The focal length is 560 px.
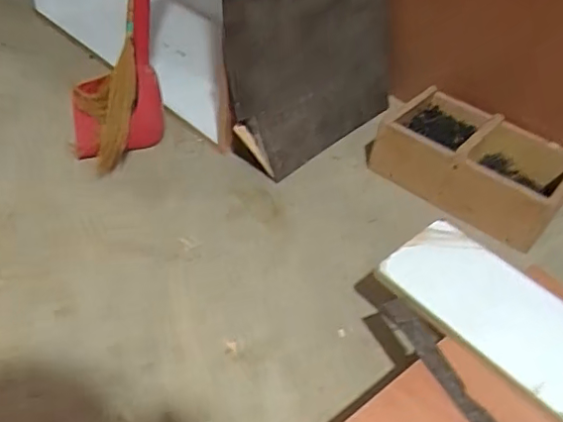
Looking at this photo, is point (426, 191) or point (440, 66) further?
point (440, 66)

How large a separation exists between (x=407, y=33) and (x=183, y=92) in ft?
1.87

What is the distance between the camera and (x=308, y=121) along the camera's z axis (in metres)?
1.13

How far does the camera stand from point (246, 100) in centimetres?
102.9

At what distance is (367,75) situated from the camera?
1226 mm

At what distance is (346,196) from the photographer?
42.97 inches

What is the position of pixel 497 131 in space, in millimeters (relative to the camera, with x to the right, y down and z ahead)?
(439, -163, 1154)

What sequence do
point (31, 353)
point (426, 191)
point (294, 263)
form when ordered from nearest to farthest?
point (31, 353) < point (294, 263) < point (426, 191)

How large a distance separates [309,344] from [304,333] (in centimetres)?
2.0

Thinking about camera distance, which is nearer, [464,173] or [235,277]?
[235,277]

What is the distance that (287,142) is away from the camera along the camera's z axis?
110.5 centimetres

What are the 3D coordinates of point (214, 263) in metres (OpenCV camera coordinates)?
(-0.112, 0.089, 0.931)

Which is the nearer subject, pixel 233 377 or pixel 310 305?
pixel 233 377

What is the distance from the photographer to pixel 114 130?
41.38 inches

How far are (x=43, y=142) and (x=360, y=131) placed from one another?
676mm

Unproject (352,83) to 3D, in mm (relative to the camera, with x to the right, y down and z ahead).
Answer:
(150, -270, 1191)

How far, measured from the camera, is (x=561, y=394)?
0.66 meters

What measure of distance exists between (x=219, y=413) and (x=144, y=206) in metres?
0.43

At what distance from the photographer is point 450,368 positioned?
0.70 metres

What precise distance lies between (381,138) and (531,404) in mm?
615

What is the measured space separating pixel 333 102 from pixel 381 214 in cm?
26.1

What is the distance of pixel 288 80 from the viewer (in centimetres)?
106.9

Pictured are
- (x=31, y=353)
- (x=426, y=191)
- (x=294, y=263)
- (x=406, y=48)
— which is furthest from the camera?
(x=406, y=48)
